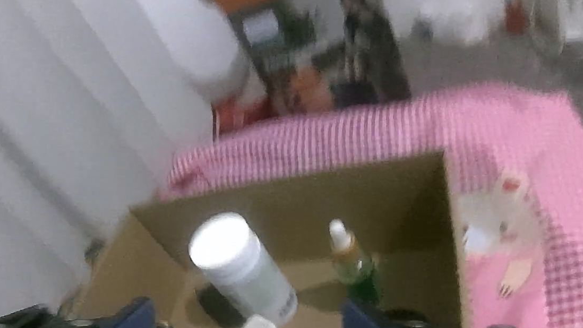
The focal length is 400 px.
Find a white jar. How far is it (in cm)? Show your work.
Position in the image: (230, 255)
Endpoints: (220, 291), (269, 254)
Size in the image = √((269 − 220)² + (291 − 254)²) = 61 px
Actual size ≈ 5.0 cm
Depth = focal length × actual size ÷ size in the image = 400 × 5.0 ÷ 61 = 32.8 cm
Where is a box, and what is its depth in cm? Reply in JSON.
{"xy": [399, 209], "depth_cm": 30.9}
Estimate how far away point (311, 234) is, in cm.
35.7
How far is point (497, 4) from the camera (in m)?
1.24
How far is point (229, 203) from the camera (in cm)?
35.4
